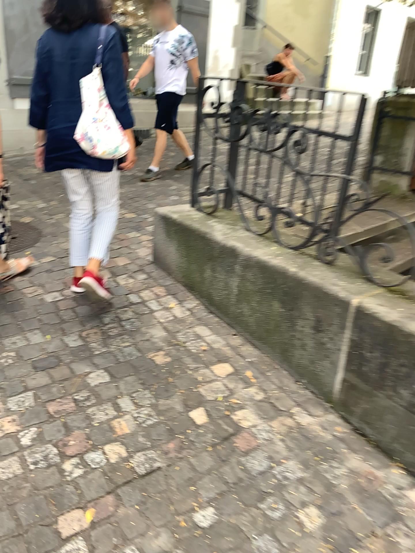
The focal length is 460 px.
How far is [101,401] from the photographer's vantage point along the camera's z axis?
1.95m

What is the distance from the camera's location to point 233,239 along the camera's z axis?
251 centimetres

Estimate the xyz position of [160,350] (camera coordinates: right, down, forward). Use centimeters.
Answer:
(-24, 40, 233)

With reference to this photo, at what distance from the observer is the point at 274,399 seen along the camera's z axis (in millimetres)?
2094

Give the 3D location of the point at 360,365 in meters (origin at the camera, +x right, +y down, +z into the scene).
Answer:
(0.64, 0.40, 1.92)

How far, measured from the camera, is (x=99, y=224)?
103 inches

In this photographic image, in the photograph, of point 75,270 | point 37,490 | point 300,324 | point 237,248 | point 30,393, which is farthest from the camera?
point 75,270

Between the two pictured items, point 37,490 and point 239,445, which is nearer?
point 37,490

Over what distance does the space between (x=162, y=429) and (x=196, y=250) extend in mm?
1182

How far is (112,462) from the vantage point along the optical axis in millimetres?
1688

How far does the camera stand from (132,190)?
449 centimetres

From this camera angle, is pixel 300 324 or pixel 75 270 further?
pixel 75 270

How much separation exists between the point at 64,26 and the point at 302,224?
5.14ft

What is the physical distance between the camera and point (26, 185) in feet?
14.6

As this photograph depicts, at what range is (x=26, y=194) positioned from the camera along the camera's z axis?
4246 millimetres

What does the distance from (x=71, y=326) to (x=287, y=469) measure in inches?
51.5

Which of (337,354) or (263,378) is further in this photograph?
(263,378)

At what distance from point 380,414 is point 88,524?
1.18 m

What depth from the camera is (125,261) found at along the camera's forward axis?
3131 mm

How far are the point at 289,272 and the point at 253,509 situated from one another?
101cm

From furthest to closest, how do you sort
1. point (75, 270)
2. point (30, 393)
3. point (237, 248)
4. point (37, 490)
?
point (75, 270)
point (237, 248)
point (30, 393)
point (37, 490)

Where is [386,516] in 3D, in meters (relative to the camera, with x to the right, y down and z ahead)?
(0.64, 0.87, 1.62)

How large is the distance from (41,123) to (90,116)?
1.12 ft
